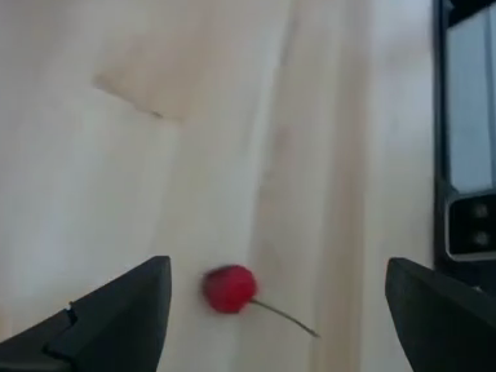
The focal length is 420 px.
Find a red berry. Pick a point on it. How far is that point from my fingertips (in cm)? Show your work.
Where the fingertips would meet: pixel (281, 274), depth ≈ 11.0 cm
Red berry: pixel (229, 283), depth ≈ 17.5 cm
Forward = object depth - fingertip depth = 17.5 - 11.0 = 6.5 cm
Right of the fingertips ≈ -1.6 cm
Down from the fingertips ≈ 1.5 cm
Total distance = √(forward² + right² + down²) = √(6.5² + (-1.6)² + 1.5²) = 6.9 cm
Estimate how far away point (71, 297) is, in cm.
15.4
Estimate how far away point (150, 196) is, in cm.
17.9
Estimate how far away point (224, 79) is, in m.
0.213
